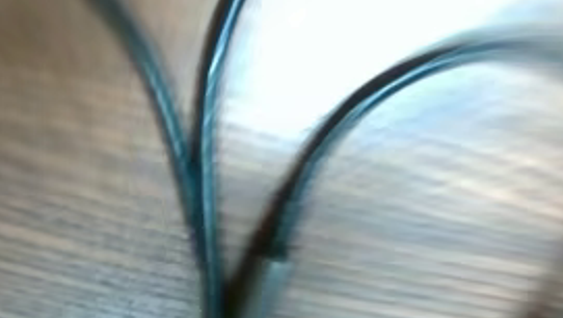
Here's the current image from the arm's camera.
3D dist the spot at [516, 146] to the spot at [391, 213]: 3.5 centimetres.
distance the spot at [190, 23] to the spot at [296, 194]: 4.8 centimetres.
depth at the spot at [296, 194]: 16.5 centimetres.
